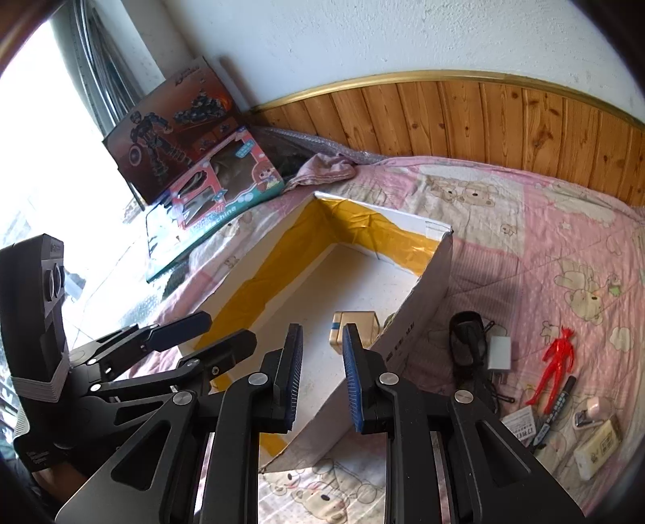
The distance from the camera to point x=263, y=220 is 23.1 in.
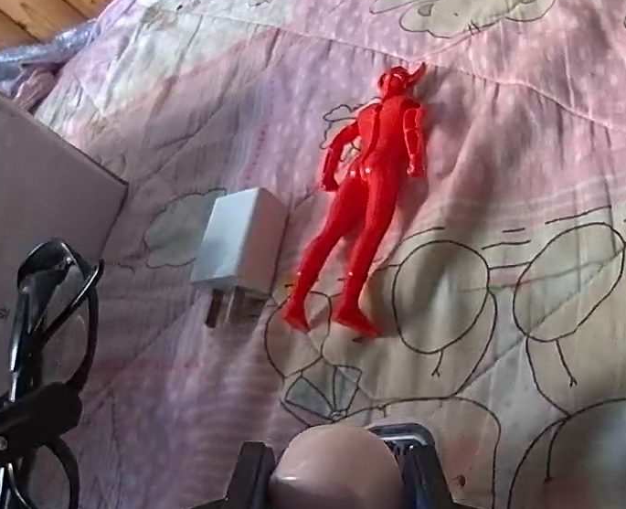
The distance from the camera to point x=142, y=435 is 9.1 in.
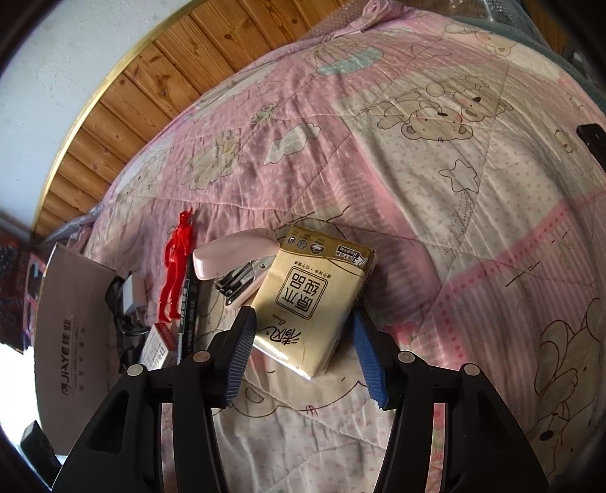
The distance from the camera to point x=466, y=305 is 4.0 in.
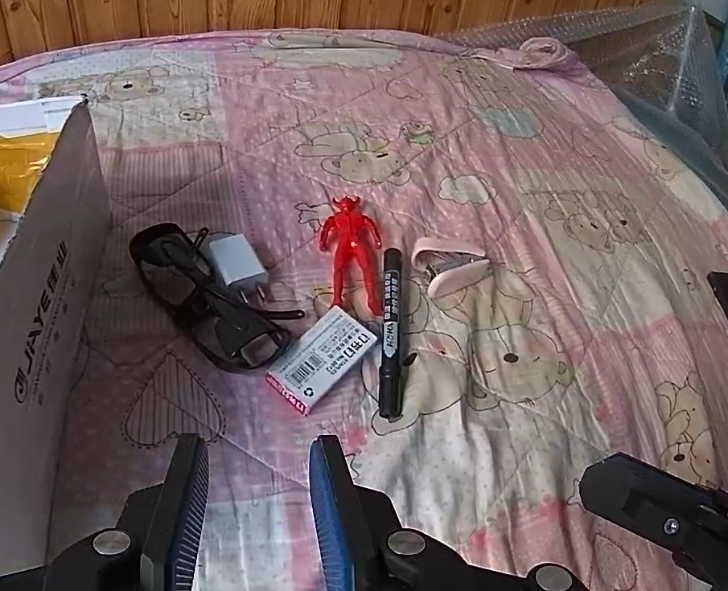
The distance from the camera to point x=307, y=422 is 11.7 in.
